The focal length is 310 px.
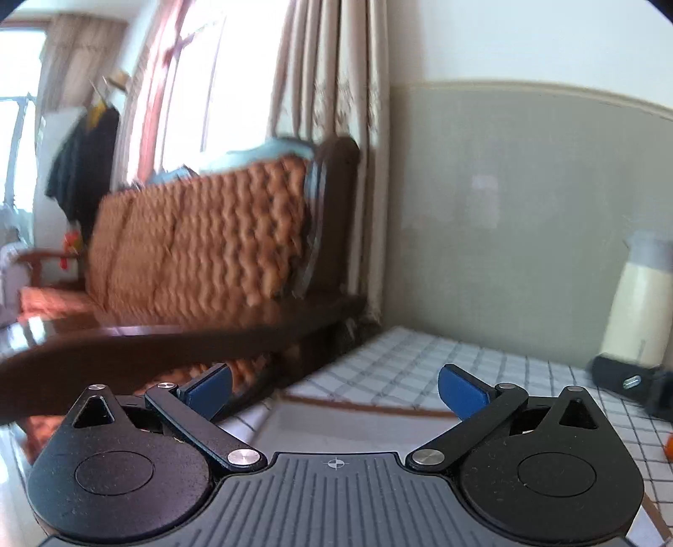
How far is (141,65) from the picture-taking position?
1232 millimetres

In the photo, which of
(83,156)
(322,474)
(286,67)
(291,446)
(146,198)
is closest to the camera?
(322,474)

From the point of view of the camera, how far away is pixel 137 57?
133.4 cm

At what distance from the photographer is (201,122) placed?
1.17m

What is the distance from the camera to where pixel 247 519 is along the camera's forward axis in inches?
1.67

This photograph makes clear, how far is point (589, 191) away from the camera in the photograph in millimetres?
433

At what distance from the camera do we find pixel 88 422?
65 mm

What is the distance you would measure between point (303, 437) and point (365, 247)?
466 mm

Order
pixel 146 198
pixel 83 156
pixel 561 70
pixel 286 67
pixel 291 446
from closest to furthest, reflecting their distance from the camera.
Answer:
pixel 291 446
pixel 561 70
pixel 286 67
pixel 146 198
pixel 83 156

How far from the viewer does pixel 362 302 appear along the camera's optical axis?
661mm

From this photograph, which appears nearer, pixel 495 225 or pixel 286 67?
pixel 495 225

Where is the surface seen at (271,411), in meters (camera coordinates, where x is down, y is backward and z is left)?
(0.111, -0.271, 0.060)

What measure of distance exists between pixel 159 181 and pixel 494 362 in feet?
4.00

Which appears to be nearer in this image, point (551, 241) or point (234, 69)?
point (551, 241)

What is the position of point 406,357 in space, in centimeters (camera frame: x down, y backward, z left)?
(11.1, -51.0, -11.7)

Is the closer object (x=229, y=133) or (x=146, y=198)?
(x=146, y=198)

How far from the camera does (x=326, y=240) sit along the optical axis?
59.6 centimetres

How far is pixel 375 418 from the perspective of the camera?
0.920ft

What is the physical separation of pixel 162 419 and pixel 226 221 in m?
0.67

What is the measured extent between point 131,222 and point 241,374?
89.0 cm

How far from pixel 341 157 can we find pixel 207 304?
0.43 meters

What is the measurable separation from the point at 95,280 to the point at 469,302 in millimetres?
1551

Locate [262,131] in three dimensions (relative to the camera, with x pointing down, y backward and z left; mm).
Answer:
(-432, -759, 200)
